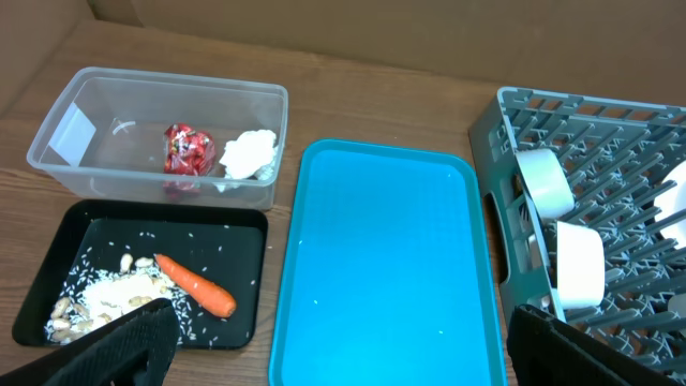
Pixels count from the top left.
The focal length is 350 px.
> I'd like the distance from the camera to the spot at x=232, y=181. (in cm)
45
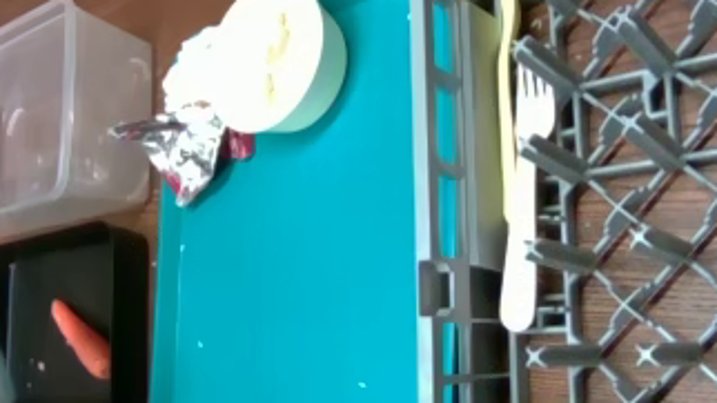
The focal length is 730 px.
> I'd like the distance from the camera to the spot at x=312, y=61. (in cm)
54
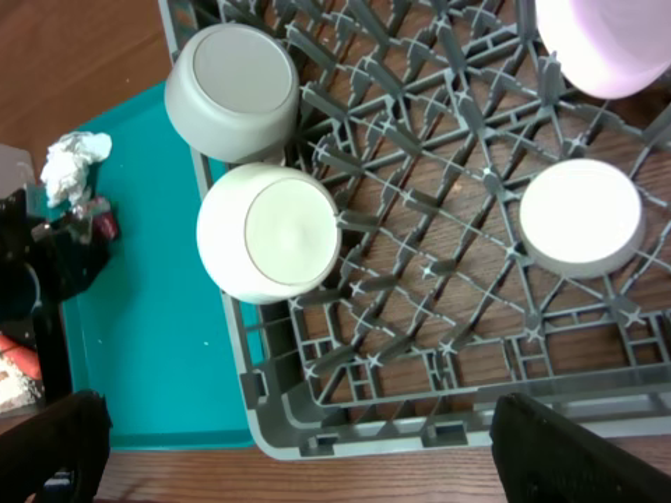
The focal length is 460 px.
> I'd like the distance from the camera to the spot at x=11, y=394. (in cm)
63
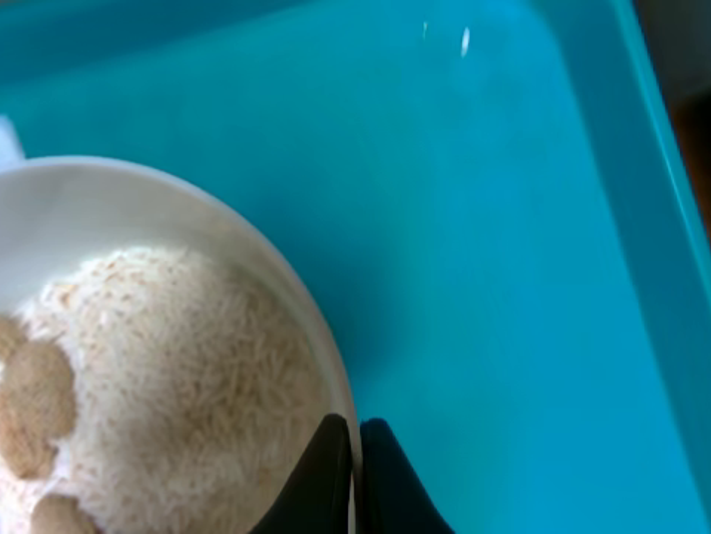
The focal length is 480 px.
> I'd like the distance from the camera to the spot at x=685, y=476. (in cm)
14
